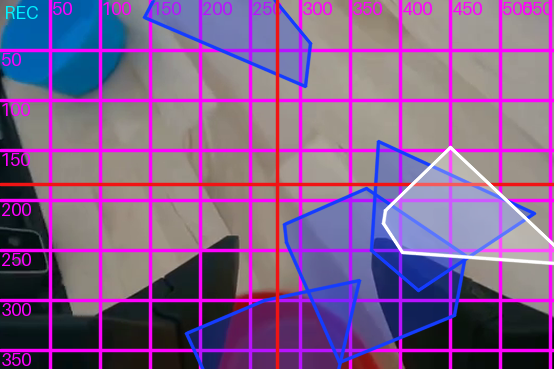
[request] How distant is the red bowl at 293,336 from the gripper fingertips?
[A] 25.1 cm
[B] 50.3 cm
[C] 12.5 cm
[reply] [C]
